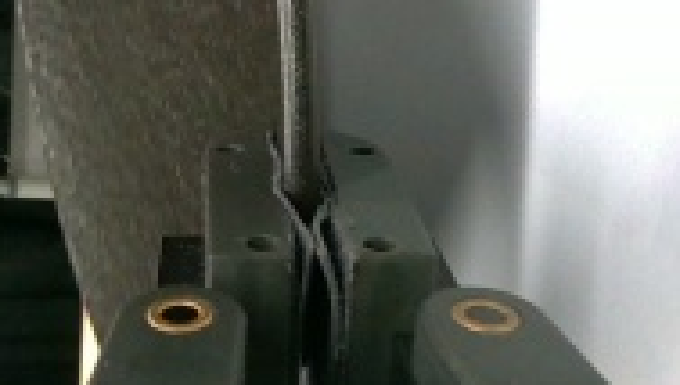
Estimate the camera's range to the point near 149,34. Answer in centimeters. Around 18.4 cm.
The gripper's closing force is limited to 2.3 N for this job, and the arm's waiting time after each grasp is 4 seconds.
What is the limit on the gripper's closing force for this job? 2.3 N
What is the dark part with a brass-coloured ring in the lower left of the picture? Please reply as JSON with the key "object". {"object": "gripper linkage arm"}
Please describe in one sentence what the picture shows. A dark two-jaw gripper is seen closed around the edge of a thin upright item, with a brownish textured surface on the left and a bright, pale surface on the right.
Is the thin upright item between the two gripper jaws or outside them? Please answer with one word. Between
